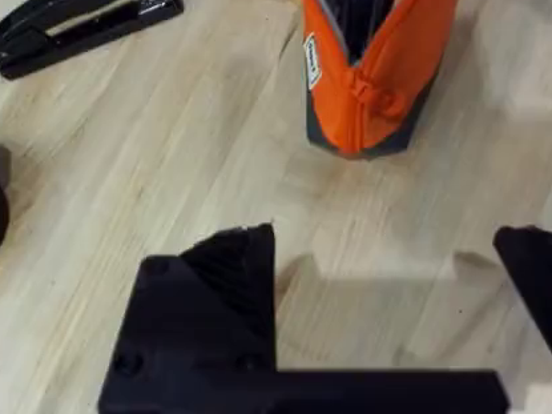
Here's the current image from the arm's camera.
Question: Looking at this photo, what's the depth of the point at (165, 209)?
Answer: 39.2cm

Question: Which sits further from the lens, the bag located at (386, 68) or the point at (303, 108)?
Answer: The point at (303, 108)

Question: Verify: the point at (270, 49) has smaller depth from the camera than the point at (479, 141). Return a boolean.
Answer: False

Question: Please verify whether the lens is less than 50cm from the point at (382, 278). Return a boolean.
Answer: True

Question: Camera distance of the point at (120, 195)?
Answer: 40.4cm

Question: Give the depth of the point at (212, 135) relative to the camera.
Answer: 39.9cm

